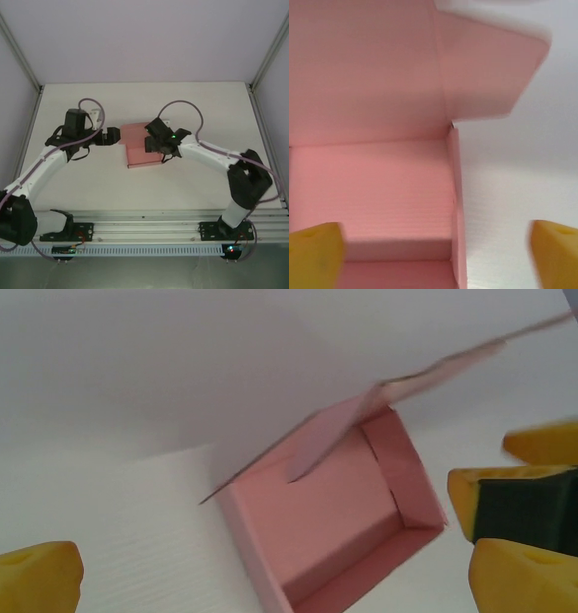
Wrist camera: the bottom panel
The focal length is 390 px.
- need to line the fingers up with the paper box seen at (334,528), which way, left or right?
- Right.
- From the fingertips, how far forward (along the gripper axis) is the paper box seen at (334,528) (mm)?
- 164 millimeters.
